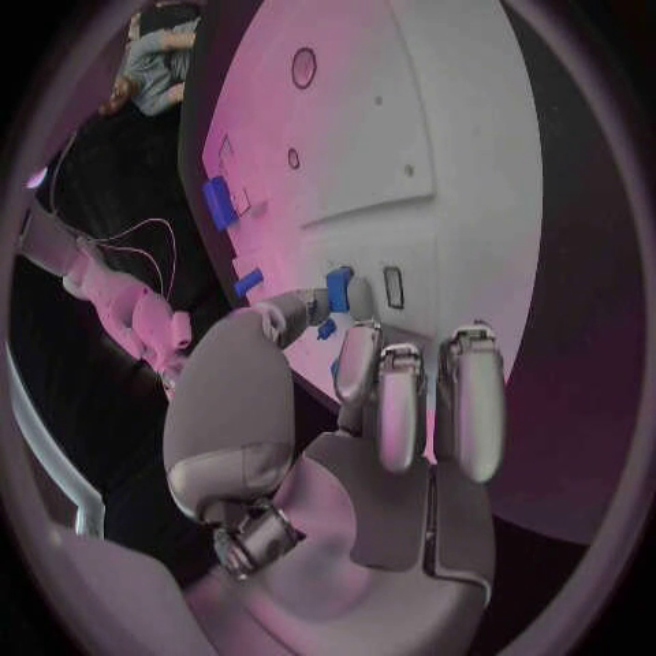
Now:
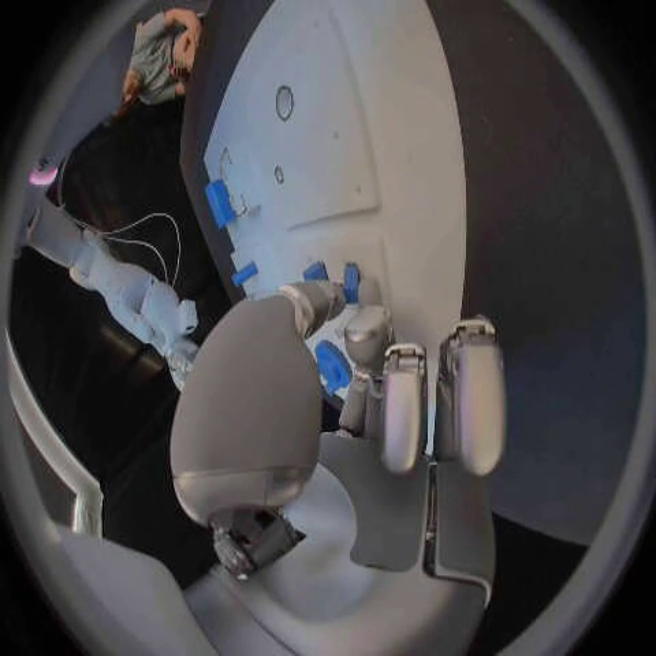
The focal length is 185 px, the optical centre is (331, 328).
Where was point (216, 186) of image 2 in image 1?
[215, 184]
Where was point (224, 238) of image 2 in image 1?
[225, 242]
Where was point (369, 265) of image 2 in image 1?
[417, 269]
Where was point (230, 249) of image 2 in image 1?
[231, 254]
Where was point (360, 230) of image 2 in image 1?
[404, 225]
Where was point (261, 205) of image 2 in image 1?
[269, 200]
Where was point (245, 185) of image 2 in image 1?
[249, 176]
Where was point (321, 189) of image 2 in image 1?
[354, 171]
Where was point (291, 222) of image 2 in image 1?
[308, 216]
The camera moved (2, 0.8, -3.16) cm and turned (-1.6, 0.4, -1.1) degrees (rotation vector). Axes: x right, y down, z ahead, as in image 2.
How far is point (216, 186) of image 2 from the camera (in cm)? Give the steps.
Same point in image 1: (215, 184)
Lens distortion: too large to triangulate
Depth ≈ 21.1 cm
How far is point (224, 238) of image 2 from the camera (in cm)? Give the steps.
Same point in image 1: (225, 242)
Lens distortion: too large to triangulate
Depth ≈ 35.3 cm
